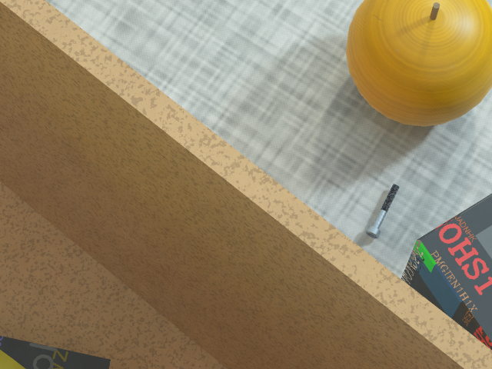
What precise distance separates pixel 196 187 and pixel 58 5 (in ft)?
0.83

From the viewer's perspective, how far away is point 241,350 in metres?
0.52

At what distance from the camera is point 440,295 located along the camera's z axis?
20.50 inches

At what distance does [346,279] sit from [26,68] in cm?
11.6

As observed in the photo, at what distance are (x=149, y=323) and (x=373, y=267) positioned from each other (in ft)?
0.76

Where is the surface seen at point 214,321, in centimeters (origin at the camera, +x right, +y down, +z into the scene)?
(-1.1, 4.7, 51.0)

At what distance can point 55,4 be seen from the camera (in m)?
0.62

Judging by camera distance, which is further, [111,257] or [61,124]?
[111,257]

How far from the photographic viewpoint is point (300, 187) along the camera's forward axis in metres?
0.59

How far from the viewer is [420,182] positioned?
0.59 m

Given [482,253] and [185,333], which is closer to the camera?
[482,253]

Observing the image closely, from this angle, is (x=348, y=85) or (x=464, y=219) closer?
(x=464, y=219)

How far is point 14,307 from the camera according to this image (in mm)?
572

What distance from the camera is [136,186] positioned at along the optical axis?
0.43m

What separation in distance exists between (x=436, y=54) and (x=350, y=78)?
0.204ft

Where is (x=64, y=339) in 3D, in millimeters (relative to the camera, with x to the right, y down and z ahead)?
(-70, 60, 569)

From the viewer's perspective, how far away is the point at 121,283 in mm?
576

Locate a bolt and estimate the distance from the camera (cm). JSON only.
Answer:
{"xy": [382, 214], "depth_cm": 58.5}
